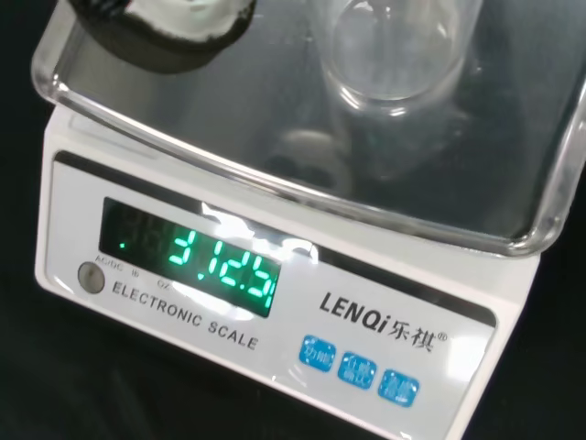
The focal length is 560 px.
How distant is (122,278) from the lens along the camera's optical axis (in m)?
0.23

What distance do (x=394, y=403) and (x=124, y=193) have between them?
13.1 centimetres

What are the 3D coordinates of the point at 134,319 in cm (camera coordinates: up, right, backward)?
(-4.2, -6.8, -23.8)

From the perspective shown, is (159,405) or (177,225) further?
(159,405)

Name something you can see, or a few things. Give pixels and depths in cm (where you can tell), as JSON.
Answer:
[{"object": "beaker", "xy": [394, 55]}, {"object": "balance", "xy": [276, 352], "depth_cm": 22.0}]

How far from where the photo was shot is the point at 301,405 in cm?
24.1

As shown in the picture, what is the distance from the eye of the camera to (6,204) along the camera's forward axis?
0.918 feet

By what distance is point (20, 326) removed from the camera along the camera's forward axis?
26.7 cm

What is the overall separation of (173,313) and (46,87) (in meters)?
0.10

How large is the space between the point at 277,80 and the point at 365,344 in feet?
0.33

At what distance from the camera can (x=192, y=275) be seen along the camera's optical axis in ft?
0.73

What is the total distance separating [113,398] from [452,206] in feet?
0.57

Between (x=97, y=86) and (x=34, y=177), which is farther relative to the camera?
(x=34, y=177)

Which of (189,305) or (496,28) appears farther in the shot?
(189,305)

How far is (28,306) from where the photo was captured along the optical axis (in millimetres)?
268

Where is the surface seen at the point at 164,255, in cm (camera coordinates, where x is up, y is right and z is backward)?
(-1.4, -5.2, -22.3)

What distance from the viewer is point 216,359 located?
23.0 centimetres

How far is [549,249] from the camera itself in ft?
0.79
